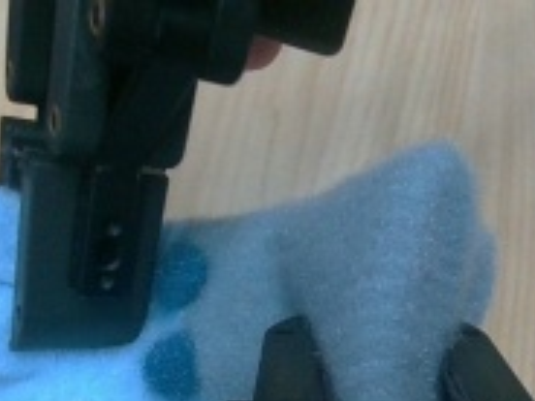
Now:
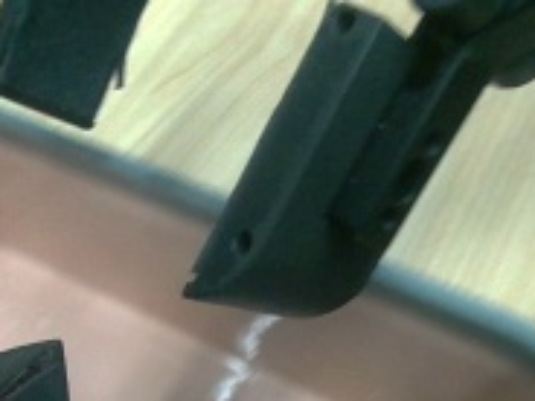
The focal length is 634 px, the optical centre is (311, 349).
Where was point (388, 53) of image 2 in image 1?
moved
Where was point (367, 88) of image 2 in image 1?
moved
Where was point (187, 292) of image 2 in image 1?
moved
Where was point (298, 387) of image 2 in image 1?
out of view
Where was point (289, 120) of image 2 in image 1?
moved
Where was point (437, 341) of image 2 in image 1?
out of view
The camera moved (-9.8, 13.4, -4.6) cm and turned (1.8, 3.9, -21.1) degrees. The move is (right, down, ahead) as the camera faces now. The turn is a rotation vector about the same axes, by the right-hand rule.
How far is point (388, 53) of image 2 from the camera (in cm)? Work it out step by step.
Same point in image 1: it moved, so can't triangulate
Depth by eye ≈ 6.9 cm
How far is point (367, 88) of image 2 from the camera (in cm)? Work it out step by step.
Same point in image 1: it moved, so can't triangulate
Depth by eye ≈ 7.0 cm
